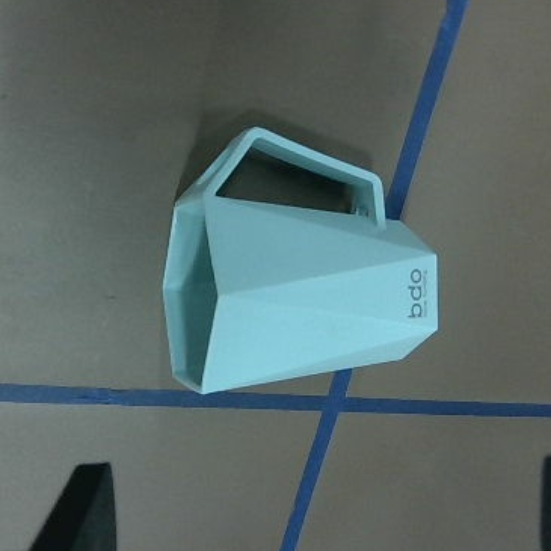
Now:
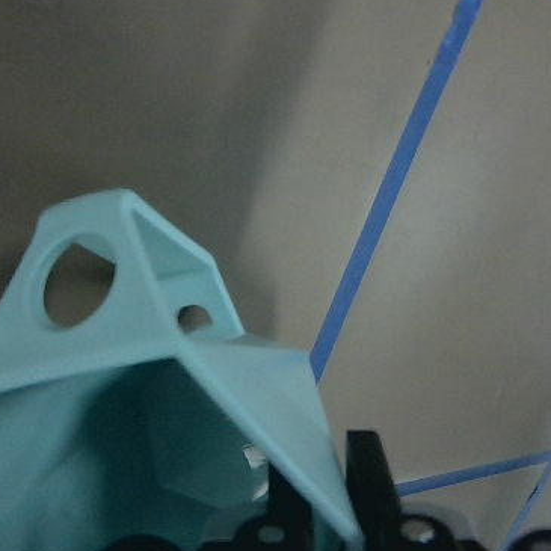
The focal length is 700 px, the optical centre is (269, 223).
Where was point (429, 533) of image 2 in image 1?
on the gripper
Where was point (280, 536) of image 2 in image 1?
on the gripper
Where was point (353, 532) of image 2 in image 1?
on the gripper
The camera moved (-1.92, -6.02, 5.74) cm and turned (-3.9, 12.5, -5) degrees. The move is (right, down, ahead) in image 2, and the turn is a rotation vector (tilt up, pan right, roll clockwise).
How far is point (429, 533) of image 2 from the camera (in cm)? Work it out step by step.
Match in image 1: it moves with the camera, so can't triangulate
Estimated depth ≈ 11.2 cm
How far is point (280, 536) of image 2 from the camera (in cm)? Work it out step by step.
Match in image 1: it moves with the camera, so can't triangulate
Estimated depth ≈ 11.2 cm
